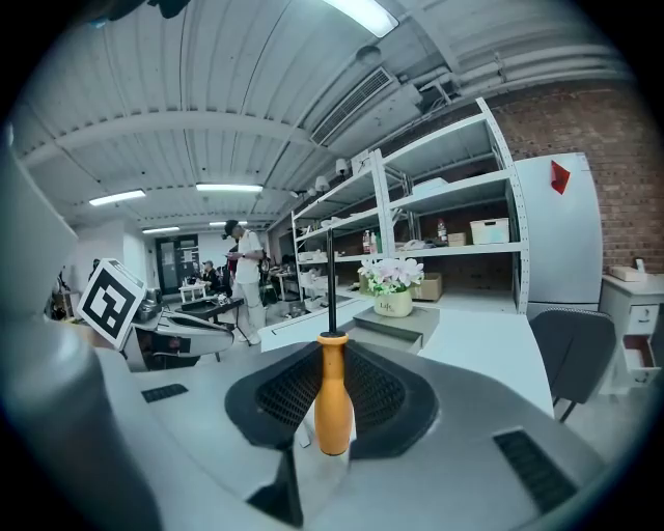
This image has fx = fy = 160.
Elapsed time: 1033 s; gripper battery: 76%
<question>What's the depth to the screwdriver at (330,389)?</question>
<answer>roughly 0.10 metres</answer>
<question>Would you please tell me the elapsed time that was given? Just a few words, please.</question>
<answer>1033 s</answer>
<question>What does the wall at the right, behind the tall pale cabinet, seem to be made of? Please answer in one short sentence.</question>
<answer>It seems to be made of brick.</answer>
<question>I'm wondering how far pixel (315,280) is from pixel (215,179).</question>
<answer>roughly 2.88 metres</answer>
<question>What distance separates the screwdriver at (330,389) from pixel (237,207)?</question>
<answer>roughly 5.44 metres</answer>
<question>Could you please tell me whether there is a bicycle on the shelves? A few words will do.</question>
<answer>No, there isn't.</answer>
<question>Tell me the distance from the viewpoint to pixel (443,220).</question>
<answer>roughly 1.41 metres</answer>
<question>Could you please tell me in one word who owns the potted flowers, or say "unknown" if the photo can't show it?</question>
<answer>Unknown</answer>
